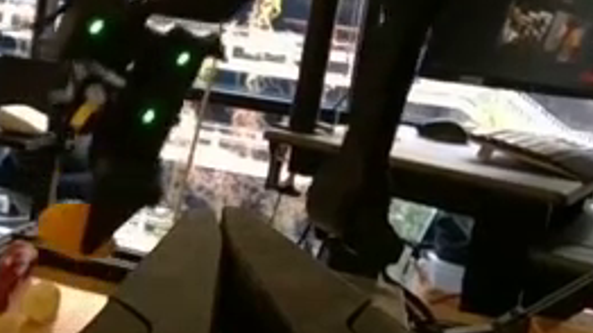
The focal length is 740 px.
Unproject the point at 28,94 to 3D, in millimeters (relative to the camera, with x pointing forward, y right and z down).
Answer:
(2482, -953, -254)

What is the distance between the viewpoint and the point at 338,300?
78 mm

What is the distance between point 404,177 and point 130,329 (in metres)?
1.040

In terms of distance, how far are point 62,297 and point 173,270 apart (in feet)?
2.219

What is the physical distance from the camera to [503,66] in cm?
118.3

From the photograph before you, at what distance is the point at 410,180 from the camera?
3.591ft

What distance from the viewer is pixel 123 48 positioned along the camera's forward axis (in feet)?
1.990

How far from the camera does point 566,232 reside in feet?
3.818

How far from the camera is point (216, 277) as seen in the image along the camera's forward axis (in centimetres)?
8.4

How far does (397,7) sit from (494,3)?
402 millimetres

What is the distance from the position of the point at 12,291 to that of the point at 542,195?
0.709 meters

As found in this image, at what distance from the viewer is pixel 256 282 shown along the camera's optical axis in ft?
0.271

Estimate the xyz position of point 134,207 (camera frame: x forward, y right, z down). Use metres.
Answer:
(0.630, -0.142, 0.036)

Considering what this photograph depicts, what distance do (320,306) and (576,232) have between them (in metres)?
1.167

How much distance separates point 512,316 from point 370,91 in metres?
0.257

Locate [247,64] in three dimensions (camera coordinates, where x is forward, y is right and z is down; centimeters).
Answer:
(317.3, -21.9, -44.1)

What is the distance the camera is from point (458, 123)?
1392mm

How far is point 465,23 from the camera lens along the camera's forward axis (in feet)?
3.498
